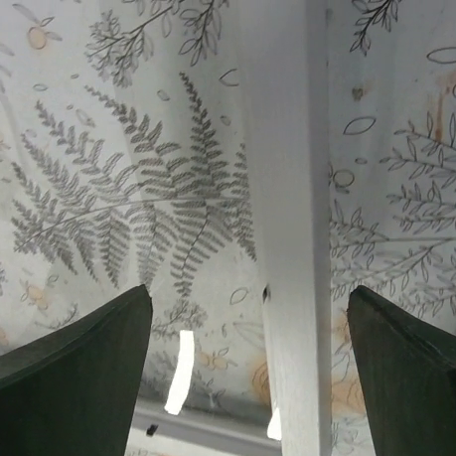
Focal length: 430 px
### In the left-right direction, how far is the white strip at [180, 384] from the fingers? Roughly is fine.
left by 4 centimeters

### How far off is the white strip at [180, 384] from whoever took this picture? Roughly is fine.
about 24 centimeters

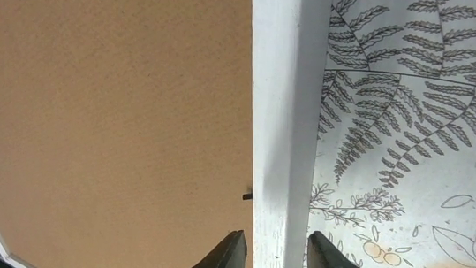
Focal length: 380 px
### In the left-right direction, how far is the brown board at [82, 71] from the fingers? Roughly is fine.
left by 10 centimeters

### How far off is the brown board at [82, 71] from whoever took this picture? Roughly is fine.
about 19 centimeters

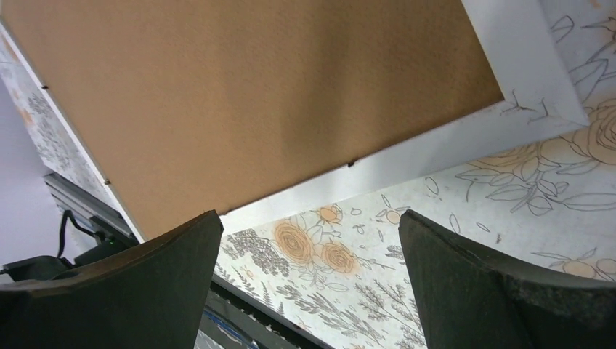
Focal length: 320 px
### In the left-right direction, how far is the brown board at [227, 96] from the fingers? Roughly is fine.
left by 6 centimeters

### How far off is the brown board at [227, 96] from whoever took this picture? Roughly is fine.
about 21 centimeters

